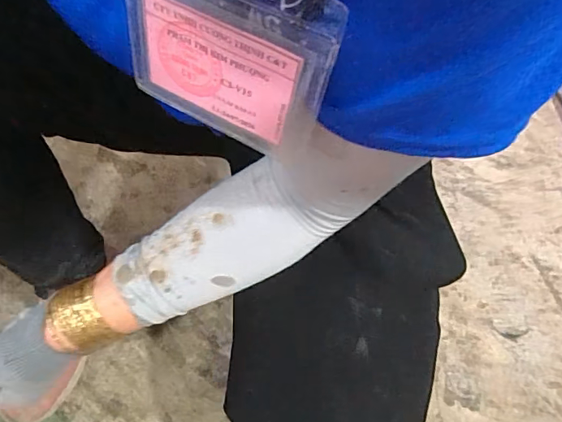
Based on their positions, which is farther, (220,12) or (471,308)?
(471,308)

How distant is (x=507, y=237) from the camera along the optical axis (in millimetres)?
760

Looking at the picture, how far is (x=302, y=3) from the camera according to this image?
173 millimetres

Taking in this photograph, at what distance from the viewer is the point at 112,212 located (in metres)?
0.697

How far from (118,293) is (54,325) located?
54mm

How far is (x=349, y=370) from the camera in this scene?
12.85 inches

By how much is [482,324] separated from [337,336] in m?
0.395

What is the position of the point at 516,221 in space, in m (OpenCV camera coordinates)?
(0.374, 0.020, 0.786)

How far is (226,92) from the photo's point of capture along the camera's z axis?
213 mm

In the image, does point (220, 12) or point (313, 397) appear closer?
point (220, 12)

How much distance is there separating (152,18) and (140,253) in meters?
0.172

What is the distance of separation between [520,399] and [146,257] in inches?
20.31

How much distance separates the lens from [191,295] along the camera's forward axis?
313 millimetres

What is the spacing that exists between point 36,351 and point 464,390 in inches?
19.92

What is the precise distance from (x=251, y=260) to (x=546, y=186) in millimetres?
727

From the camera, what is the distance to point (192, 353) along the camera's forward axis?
56.3cm

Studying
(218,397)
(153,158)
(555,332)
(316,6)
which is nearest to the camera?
(316,6)

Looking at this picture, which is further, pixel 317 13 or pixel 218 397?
pixel 218 397

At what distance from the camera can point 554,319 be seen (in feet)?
2.204

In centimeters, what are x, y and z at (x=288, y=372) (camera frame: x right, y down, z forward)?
(0.4, 12.3, 34.0)

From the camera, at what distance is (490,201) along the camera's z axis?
2.656ft

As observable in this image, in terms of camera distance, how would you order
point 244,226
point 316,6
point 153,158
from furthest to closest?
point 153,158
point 244,226
point 316,6

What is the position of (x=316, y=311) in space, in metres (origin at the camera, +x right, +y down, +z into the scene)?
(0.024, 0.077, 0.347)
